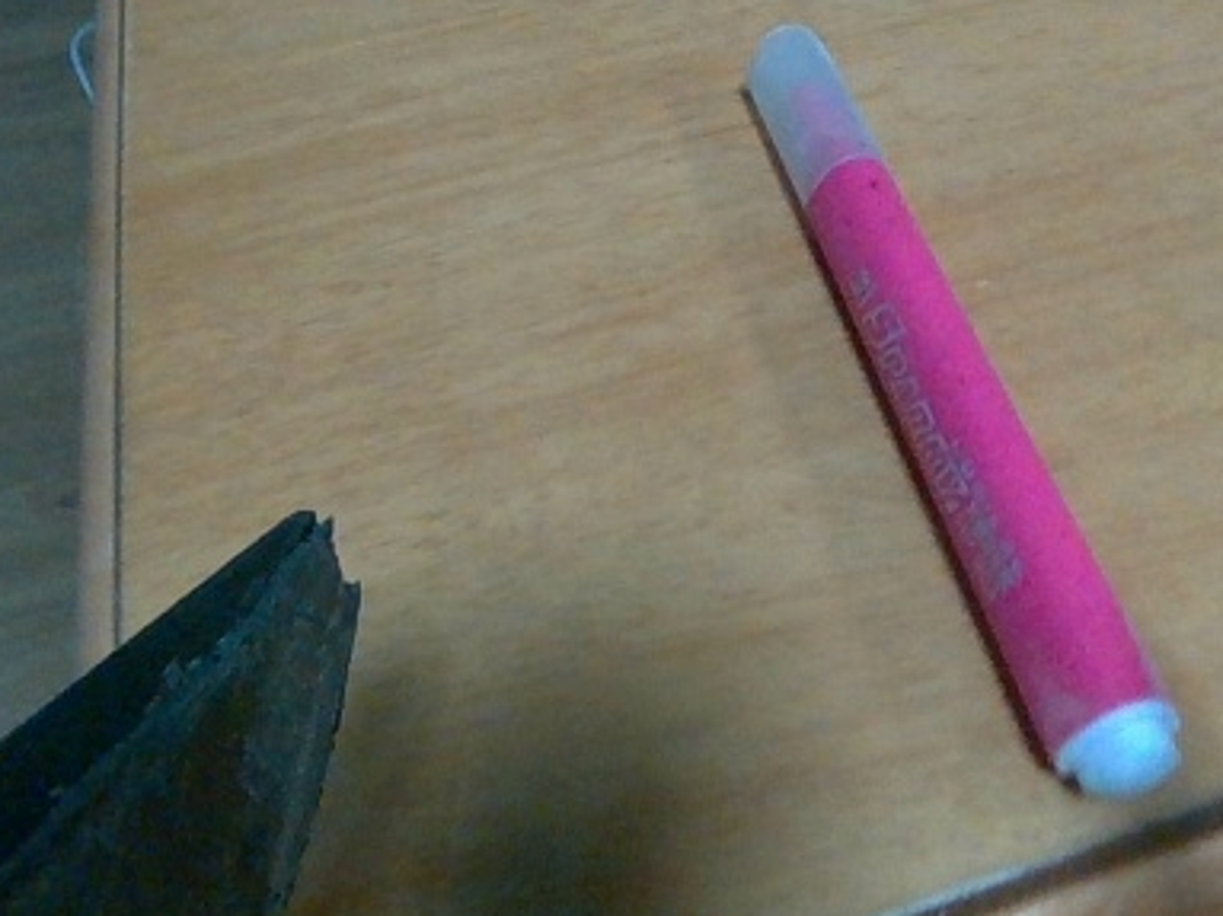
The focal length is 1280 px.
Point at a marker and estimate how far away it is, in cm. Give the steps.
Position in the image: (959, 406)
Endpoints: (900, 441), (1003, 389)
Span in the image = √((1003 - 900)² + (441 - 389)²) = 115 px
Actual span ≈ 1.5 cm
Distance = focal length · actual span / span in the image = 1280 · 1.5 / 115 = 16.7 cm
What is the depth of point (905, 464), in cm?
17.5
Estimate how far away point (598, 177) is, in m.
0.216
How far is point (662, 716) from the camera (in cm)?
15.3
